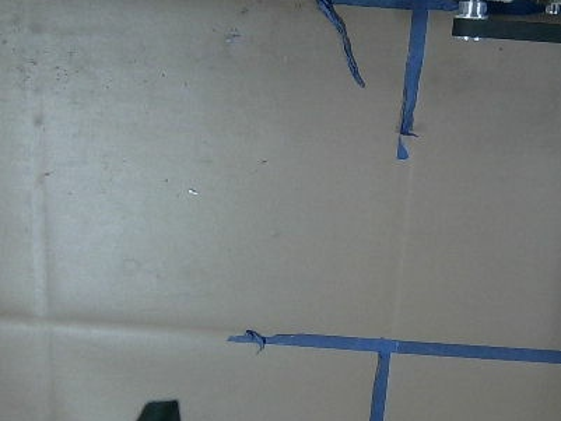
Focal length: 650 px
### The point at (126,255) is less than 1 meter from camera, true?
Yes

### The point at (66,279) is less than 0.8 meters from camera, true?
Yes

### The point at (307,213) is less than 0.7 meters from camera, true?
Yes

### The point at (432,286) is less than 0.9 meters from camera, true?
Yes

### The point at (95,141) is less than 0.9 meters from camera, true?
Yes

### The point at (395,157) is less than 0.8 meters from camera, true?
Yes

